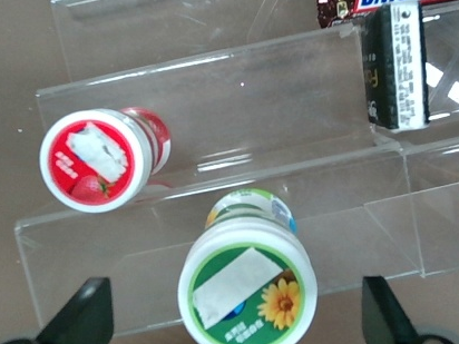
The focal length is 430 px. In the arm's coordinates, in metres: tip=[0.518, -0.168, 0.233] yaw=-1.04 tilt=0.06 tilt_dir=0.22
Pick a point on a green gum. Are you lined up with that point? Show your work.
Green gum: at (246, 287)
Where the gripper would land: (240, 269)
Offset right in the image ≈ 0.003 m
Offset up in the image ≈ -0.007 m
Image right, in the arm's axes = (cos(yaw), sin(yaw)) = (cos(-1.04), sin(-1.04)) = (0.506, -0.862)
Image up, in the arm's axes = (-sin(yaw), cos(yaw)) = (0.862, 0.506)
Move = offset right × image right + offset up × image up = 0.003 × (0.506, -0.862) + (-0.007) × (0.862, 0.506) = (-0.005, -0.006) m
Target = tip + move = (0.518, -0.168) + (-0.005, -0.006) = (0.513, -0.174) m
Length of the move = √((-0.005)² + (-0.006)²) = 0.008 m
Lined up (within 0.02 m)? 0.008 < 0.02, so yes
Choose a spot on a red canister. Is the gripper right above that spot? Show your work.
Red canister: at (94, 159)
Where the gripper would land: (240, 269)
Offset right in the image ≈ -0.078 m
Offset up in the image ≈ 0.037 m
Image right, in the arm's axes = (cos(yaw), sin(yaw)) = (cos(-1.04), sin(-1.04)) = (0.506, -0.862)
Image up, in the arm's axes = (-sin(yaw), cos(yaw)) = (0.862, 0.506)
Move = offset right × image right + offset up × image up = -0.078 × (0.506, -0.862) + 0.037 × (0.862, 0.506) = (-0.008, 0.086) m
Target = tip + move = (0.518, -0.168) + (-0.008, 0.086) = (0.510, -0.082) m
Length of the move = √((-0.008)² + 0.086²) = 0.086 m
Lined up (within 0.02 m)? 0.086 ≥ 0.02, so no
